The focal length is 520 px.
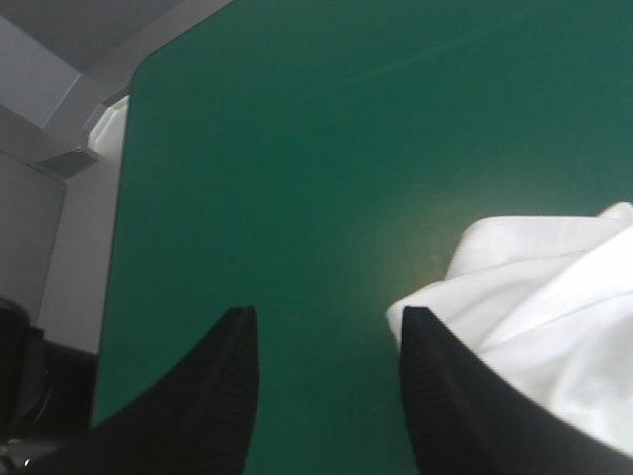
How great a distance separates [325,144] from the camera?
0.34 m

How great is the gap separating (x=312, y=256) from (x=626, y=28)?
8.01 inches

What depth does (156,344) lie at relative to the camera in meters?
0.34

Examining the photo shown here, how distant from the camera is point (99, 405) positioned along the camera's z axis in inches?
13.58

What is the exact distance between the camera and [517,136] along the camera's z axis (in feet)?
0.87

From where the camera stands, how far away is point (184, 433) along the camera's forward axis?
72 millimetres

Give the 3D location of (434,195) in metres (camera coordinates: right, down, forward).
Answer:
(0.063, -0.023, 0.276)

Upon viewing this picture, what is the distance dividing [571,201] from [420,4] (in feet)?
0.60

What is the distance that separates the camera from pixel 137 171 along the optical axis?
43.8 cm

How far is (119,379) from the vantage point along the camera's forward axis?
34.5 centimetres

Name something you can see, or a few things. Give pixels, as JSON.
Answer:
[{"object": "T-shirt", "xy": [556, 295]}]

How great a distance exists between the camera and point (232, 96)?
41.3cm

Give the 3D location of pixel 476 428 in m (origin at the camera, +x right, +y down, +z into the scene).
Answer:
(0.022, 0.026, 0.073)

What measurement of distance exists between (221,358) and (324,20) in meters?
0.35

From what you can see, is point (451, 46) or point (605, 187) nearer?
point (605, 187)

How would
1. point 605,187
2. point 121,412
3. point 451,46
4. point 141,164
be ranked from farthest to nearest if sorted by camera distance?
point 141,164 → point 451,46 → point 605,187 → point 121,412

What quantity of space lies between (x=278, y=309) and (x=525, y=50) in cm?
20.2

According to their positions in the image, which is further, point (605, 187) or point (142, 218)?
point (142, 218)
